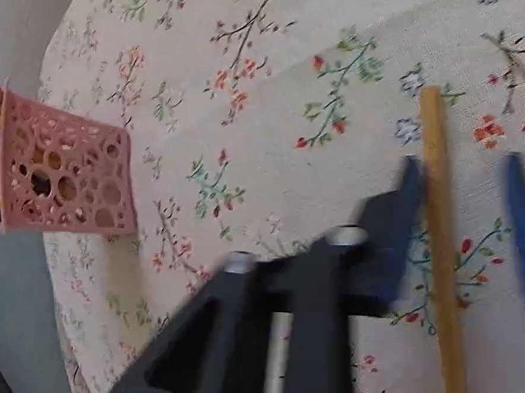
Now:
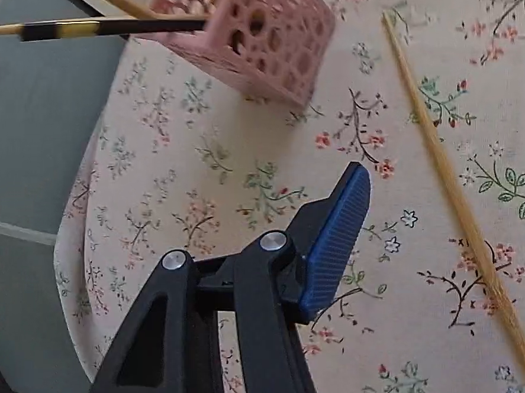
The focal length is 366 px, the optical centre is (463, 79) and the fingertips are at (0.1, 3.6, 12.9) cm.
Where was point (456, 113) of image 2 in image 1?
[228, 193]
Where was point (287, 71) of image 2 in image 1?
[97, 210]
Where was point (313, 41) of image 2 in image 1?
[112, 165]
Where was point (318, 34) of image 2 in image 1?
[114, 156]
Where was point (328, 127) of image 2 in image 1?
[155, 247]
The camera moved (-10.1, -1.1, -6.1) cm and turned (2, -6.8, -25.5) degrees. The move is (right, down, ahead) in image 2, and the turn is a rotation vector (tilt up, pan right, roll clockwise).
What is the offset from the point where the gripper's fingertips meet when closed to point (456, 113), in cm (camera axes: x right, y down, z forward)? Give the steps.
Match in image 1: (228, 193)
Lens distortion: too large to triangulate
Estimated depth: about 21.1 cm
Right of the camera = (x - centre x) * depth / focal length = (456 - 463) * 21.1 / 366 = -0.4 cm
Down from the camera = (y - centre y) * depth / focal length = (113 - 79) * 21.1 / 366 = 2.0 cm
Offset = (right, down, depth) - fingertips = (-0.4, 2.0, 21.1) - (0.1, 3.6, 12.9) = (-0.5, -1.6, 8.2) cm
If I closed now, would that point be between the fingertips? no
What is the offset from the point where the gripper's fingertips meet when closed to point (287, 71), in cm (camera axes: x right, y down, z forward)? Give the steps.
Match in image 1: (97, 210)
Lens distortion: too large to triangulate
Estimated depth: about 19.5 cm
Right of the camera: about -10.2 cm
Down from the camera: about -0.4 cm
Offset = (right, down, depth) - fingertips = (-10.2, -0.4, 19.5) - (0.1, 3.6, 12.9) = (-10.3, -4.0, 6.6) cm
If I closed now, would that point be between the fingertips? no
